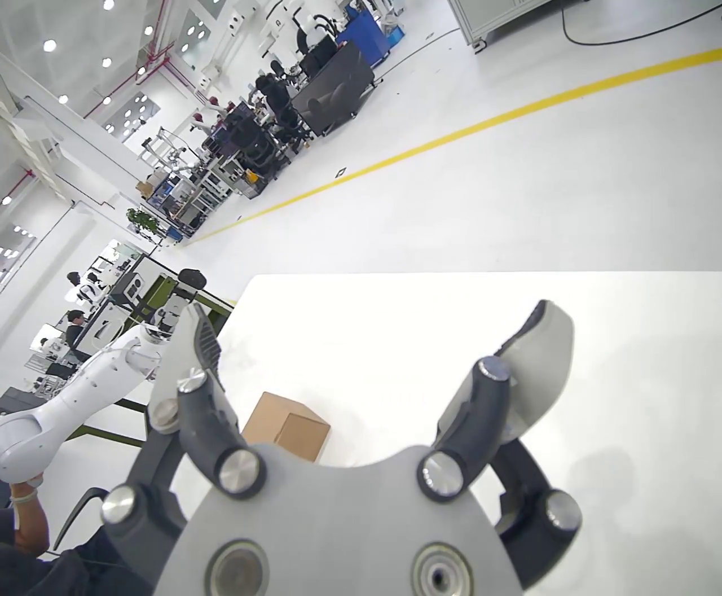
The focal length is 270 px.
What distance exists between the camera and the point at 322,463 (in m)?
0.374

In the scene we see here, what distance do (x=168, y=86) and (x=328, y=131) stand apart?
4.814 metres

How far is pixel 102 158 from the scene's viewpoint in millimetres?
4998

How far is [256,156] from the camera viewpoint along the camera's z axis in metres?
4.025

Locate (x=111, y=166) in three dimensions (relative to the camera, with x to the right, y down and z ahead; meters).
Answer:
(-4.797, -2.346, 5.108)

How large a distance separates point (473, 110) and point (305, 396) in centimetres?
221.2

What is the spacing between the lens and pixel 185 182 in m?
5.267

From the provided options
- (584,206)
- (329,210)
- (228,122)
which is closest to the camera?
(584,206)

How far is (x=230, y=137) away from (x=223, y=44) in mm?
3325

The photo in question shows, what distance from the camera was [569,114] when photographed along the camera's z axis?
125.2 centimetres

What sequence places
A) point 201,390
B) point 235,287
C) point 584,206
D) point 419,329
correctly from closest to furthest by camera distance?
point 201,390, point 419,329, point 584,206, point 235,287

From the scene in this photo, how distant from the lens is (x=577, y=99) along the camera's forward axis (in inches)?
49.97

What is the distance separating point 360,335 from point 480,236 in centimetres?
99.3

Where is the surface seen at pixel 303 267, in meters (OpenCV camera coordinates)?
(-0.385, -0.130, 2.139)

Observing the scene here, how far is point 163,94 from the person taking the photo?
5.809 meters

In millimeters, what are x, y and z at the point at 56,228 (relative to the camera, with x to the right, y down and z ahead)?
(-6227, -1161, 5270)

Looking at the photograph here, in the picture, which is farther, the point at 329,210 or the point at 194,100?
the point at 194,100

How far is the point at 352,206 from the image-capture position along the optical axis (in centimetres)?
218.9

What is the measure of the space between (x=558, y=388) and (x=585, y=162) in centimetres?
145.1

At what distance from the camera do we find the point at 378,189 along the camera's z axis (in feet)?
6.829

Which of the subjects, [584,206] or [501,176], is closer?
[584,206]

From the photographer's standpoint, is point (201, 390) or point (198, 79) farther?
point (198, 79)

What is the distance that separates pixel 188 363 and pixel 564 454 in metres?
0.304
